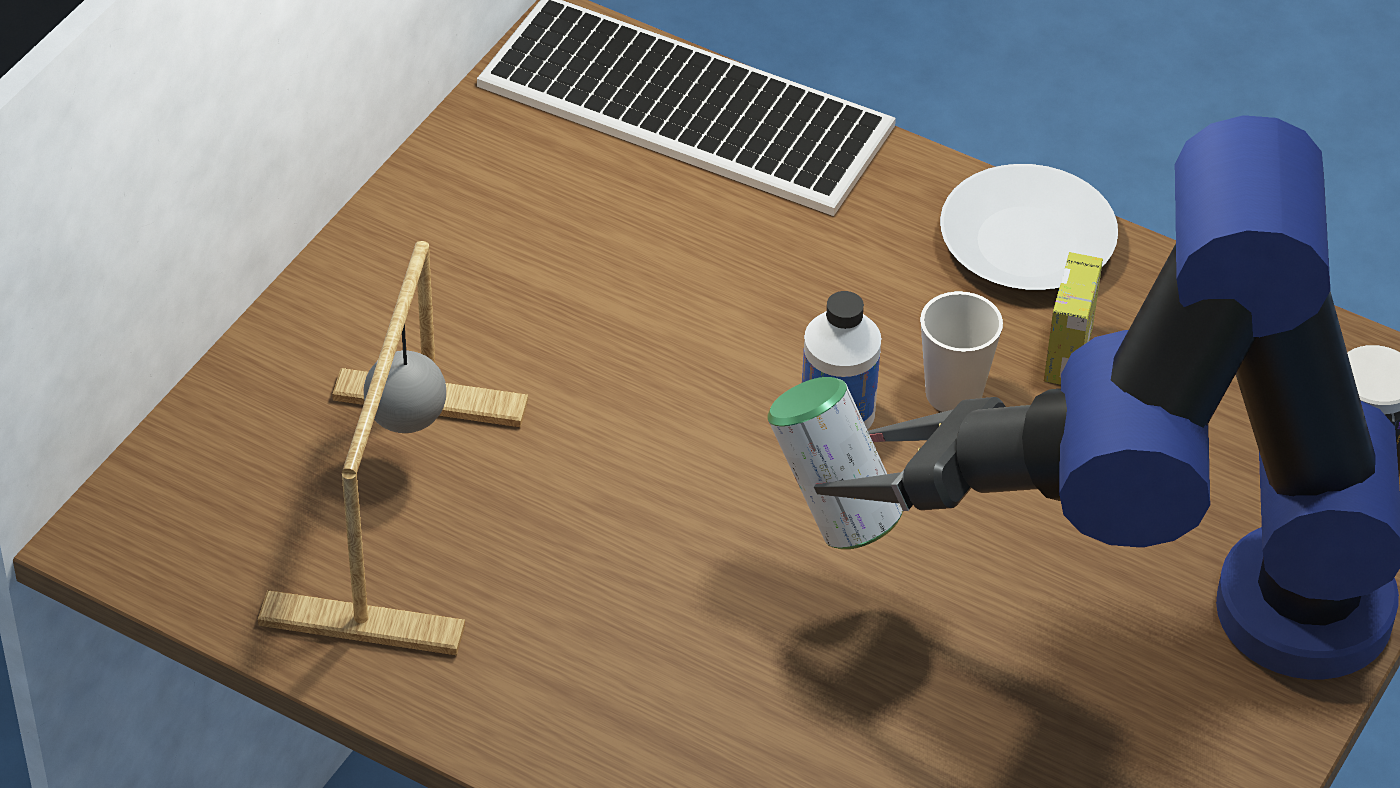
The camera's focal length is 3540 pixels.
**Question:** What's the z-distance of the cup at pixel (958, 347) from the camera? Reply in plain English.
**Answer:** Somewhere near 3.0 metres.

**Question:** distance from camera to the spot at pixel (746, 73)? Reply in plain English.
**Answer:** Roughly 3.2 metres.

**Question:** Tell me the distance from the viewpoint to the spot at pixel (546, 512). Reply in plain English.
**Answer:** 2.9 metres.

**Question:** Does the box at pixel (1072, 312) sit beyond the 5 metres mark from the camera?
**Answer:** no

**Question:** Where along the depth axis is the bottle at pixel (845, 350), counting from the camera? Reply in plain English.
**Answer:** 2.9 metres or so.

